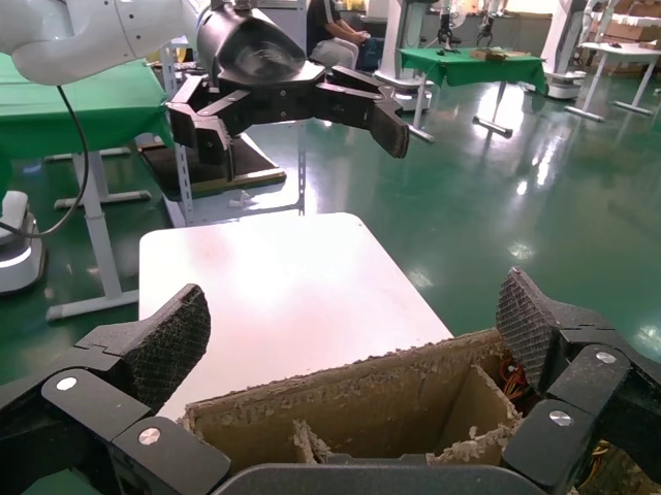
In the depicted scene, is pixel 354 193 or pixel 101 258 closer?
pixel 101 258

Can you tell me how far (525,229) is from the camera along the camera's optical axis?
275.4cm

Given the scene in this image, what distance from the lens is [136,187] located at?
2683mm

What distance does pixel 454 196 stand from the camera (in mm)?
3082

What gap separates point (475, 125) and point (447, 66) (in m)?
1.003

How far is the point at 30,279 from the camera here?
5.911 ft

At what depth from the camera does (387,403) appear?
0.475 meters

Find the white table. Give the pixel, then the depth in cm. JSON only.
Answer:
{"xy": [282, 279], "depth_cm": 100.9}

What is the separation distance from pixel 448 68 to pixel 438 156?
27.18 inches

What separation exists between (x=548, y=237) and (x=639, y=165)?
1.767m

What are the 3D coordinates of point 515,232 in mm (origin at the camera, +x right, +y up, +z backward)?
(1107, 89, -2714)

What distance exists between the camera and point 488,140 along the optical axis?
406.8cm

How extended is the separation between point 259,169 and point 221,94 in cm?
176.5

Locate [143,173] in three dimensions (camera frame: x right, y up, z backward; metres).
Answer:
(-1.198, 0.472, -2.853)

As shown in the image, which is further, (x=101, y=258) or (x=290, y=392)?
(x=101, y=258)

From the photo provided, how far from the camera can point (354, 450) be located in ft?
1.618

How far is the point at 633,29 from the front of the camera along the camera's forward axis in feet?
19.331

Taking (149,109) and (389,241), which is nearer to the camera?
(149,109)
